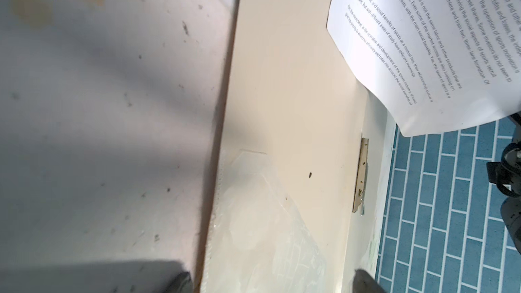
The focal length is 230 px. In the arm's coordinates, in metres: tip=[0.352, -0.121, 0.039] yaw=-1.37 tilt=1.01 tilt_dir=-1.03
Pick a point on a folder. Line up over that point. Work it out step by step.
Folder: pixel (289, 67)
Going straight down, the gripper lands at: (218, 254)
Gap right in the image ≈ 0.062 m
Gap up in the image ≈ 0.087 m
Image right, in the arm's axes = (cos(yaw), sin(yaw)) = (cos(-1.37), sin(-1.37)) = (0.199, -0.980)
Image up, in the arm's axes = (-sin(yaw), cos(yaw)) = (0.980, 0.199)
Move = gap right × image right + gap up × image up = 0.062 × (0.199, -0.980) + 0.087 × (0.980, 0.199) = (0.098, -0.043) m
Target = tip + move = (0.352, -0.121) + (0.098, -0.043) = (0.450, -0.164) m
Distance to move = √(0.098² + (-0.043)²) = 0.107 m
Lined up to begin with (within 0.02 m)? 0.107 ≥ 0.02, so no
